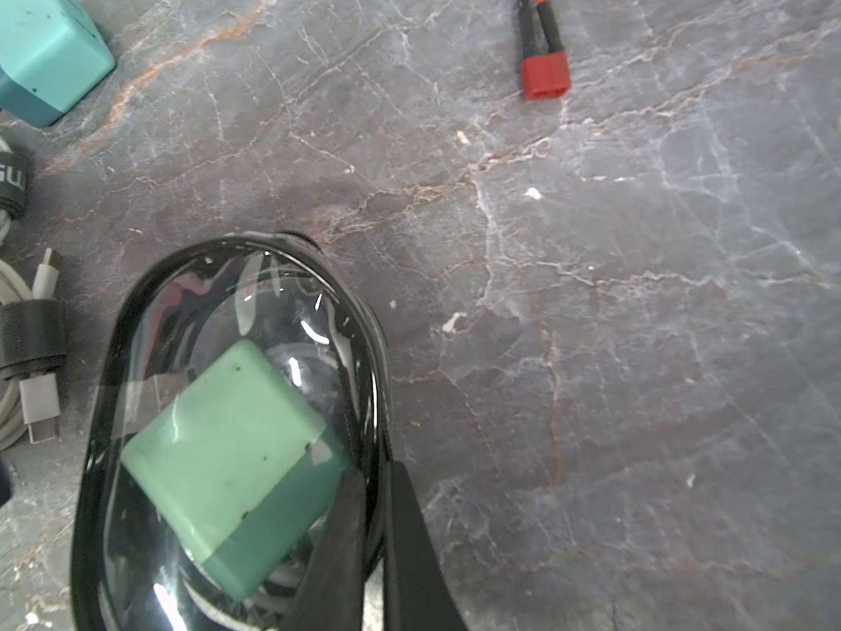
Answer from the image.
The mint charger seen at column 231, row 453 sits 0.035 m from the gripper's fingertips.
